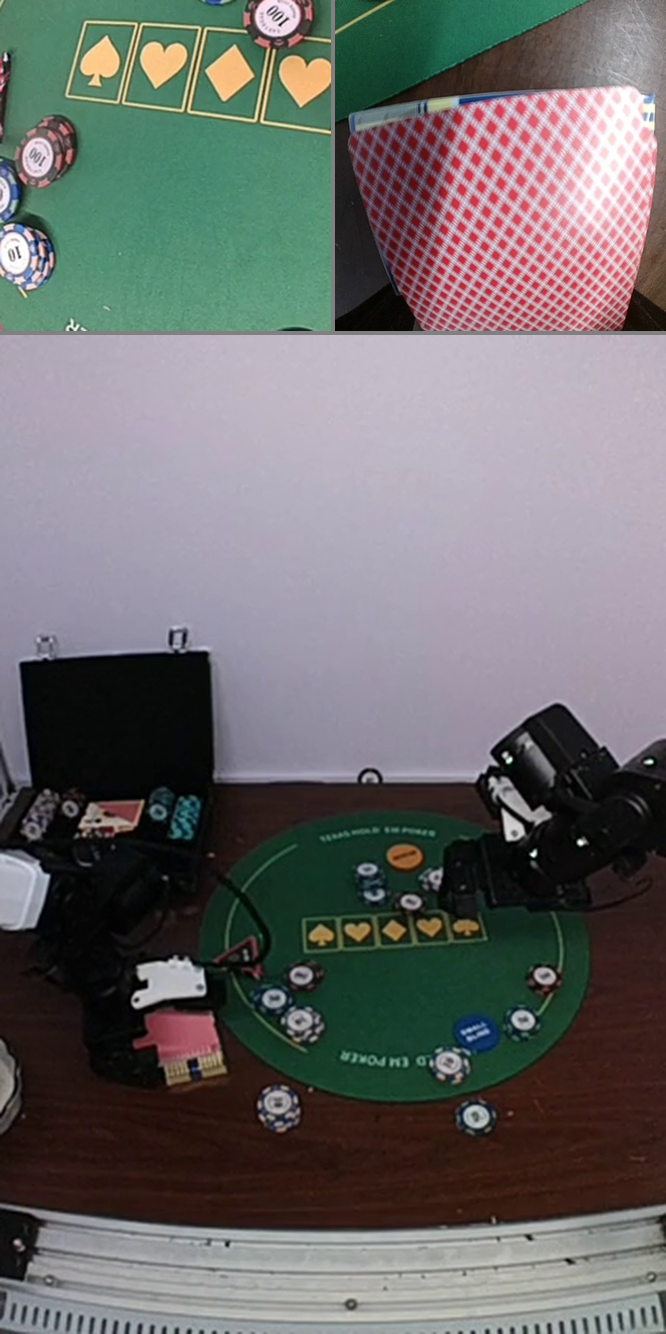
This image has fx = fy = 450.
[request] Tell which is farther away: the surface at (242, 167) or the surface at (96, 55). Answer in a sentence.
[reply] Seen from the camera, of the surface at (242, 167) and the surface at (96, 55) the further one is the surface at (96, 55).
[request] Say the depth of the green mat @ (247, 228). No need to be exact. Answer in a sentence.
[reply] Measured from the camera, the green mat @ (247, 228) is 25cm away.
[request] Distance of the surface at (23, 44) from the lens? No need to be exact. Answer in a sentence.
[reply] The surface at (23, 44) has a depth from the camera of 33cm.
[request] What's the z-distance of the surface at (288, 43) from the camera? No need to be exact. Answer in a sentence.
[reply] Relative to the camera, the surface at (288, 43) sits at a depth of 24cm.
